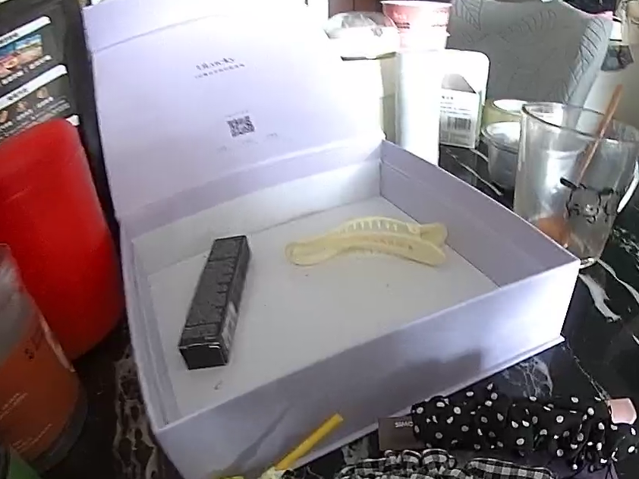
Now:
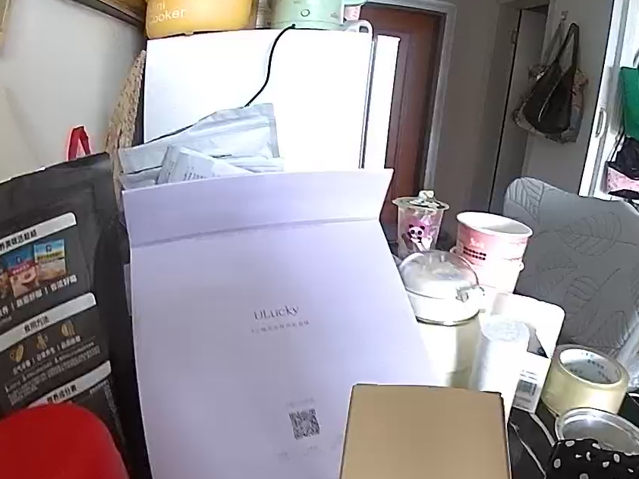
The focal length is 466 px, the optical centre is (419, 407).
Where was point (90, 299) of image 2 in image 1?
[61, 69]
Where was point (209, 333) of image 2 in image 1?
[159, 86]
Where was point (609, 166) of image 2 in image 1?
[566, 4]
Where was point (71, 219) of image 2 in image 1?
[45, 20]
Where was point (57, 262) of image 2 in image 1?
[34, 49]
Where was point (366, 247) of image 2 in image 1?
[292, 16]
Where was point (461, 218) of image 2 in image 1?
[384, 2]
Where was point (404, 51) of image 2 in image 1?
out of view
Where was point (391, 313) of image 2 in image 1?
[315, 53]
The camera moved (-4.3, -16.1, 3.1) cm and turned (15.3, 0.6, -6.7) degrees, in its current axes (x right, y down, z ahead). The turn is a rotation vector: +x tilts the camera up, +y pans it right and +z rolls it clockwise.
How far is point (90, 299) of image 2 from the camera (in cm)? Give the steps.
Match in image 1: (61, 69)
Lens distortion: too large to triangulate
Estimated depth ≈ 23.5 cm
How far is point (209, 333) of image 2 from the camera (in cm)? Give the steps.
Match in image 1: (159, 86)
Lens distortion: too large to triangulate
Estimated depth ≈ 31.2 cm
